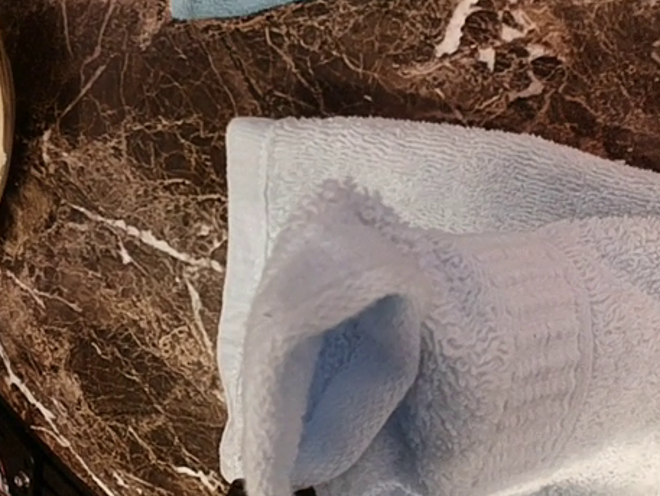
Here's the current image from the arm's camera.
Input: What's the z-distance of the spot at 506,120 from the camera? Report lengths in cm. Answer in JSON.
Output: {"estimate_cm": 14.7}
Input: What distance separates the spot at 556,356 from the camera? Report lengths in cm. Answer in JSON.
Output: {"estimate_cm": 9.6}
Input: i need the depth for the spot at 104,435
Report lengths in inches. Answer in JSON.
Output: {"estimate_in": 10.0}
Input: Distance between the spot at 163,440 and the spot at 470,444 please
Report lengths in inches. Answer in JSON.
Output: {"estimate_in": 7.4}
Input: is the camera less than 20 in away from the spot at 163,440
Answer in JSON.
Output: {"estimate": true}
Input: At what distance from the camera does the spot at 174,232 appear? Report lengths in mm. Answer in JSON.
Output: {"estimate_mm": 208}
